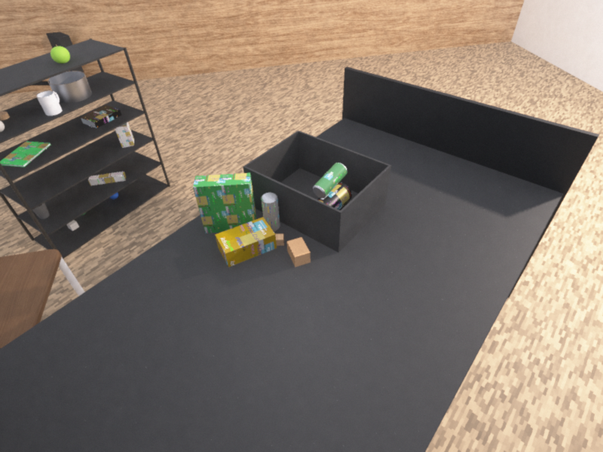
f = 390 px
### Which object lies further away from the lens, the can at 270,210 or the spot at 308,142? Tell me briefly.
the spot at 308,142

### How far does the box at 224,201 lie from the point of view of this shot? Give it in m. Answer in a sentence.
The camera is 1.24 meters from the box at 224,201.

### When you look at this picture and think about how far things are from the camera, which would you say is nearer, the spot at 422,378 or the spot at 342,189? Answer in a sentence.
I'd say the spot at 422,378.

### Give me the range from the camera to the spot at 329,196. Give it in m. Tell me briefly.
Estimated at 1.30 meters.

### What depth would a depth sensor at the camera report for the spot at 299,248? Give it in m. Tell me briefly.
Around 1.20 meters.

### How far does the camera sit from the spot at 461,408? Give it in m. Answer in a sentence.
That's 1.49 meters.

### Depth to the spot at 85,203, please. Give it in m. Answer in a sentence.
I'd estimate 2.18 meters.

